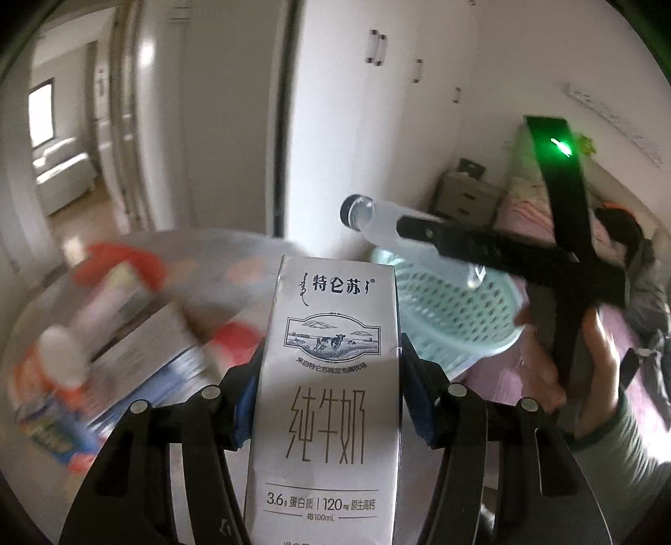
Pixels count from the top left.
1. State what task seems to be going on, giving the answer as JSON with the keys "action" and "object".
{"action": "gripping", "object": "milk carton"}
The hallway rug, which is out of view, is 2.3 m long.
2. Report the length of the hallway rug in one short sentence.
The hallway rug is 2.3 m long.
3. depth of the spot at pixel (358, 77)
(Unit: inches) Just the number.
22.7
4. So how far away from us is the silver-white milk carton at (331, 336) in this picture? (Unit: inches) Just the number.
3.8
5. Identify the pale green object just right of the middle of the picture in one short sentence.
It is a plastic basket with holes in its sides.
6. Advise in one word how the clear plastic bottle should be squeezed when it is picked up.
Gently
